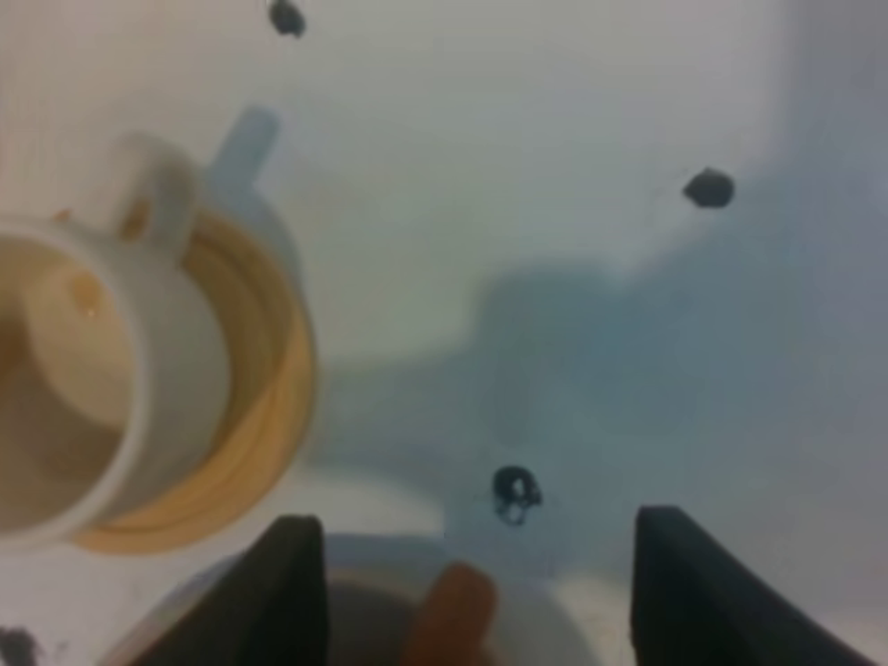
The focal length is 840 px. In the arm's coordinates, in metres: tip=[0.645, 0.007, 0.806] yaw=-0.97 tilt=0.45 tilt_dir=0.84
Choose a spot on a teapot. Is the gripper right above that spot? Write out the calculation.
Teapot: at (458, 615)
Spot straight below the gripper: (478, 494)
Gap right in the picture ≈ -0.003 m
Gap up in the picture ≈ -0.022 m
Picture right, in the arm's axes = (cos(yaw), sin(yaw)) = (cos(-0.97), sin(-0.97)) = (0.565, -0.825)
Picture up, in the arm's axes = (-sin(yaw), cos(yaw)) = (0.825, 0.565)
Move = gap right × picture right + gap up × picture up = -0.003 × (0.565, -0.825) + (-0.022) × (0.825, 0.565) = (-0.020, -0.010) m
New position = tip + move = (0.645, 0.007) + (-0.020, -0.010) = (0.625, -0.003) m
Distance to move = √((-0.020)² + (-0.010)²) = 0.022 m
Lined up (within 0.02 m)? 0.022 ≥ 0.02, so no
